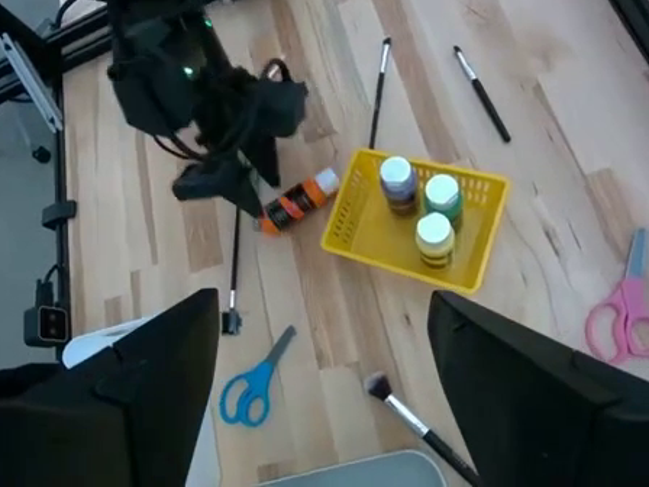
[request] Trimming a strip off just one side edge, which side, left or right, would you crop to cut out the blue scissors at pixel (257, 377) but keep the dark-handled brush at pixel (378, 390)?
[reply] Left
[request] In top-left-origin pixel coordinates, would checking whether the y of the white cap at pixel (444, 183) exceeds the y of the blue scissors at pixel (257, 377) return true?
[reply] No
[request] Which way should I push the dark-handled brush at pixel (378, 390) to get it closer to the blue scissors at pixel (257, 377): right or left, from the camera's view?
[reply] Left
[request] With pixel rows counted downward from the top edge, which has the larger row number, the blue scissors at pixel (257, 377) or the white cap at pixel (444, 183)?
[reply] The blue scissors
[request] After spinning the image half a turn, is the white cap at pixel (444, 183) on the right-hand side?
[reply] No
